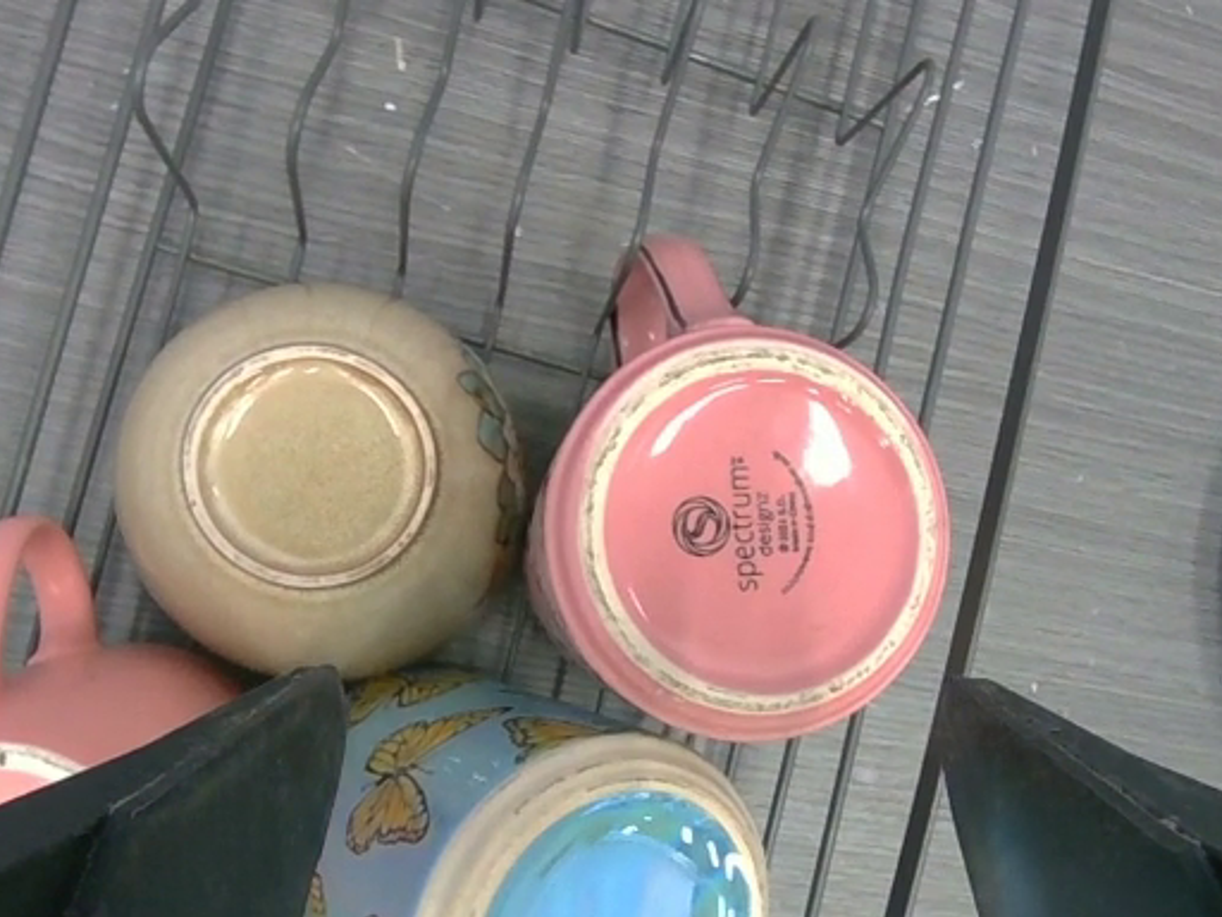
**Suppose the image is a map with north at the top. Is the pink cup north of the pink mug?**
No.

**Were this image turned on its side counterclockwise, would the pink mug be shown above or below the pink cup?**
Above.

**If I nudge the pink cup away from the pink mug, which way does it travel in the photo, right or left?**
Left.

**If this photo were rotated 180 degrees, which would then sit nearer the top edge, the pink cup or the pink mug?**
The pink cup.

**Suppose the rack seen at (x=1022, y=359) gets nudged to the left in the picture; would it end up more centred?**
Yes.

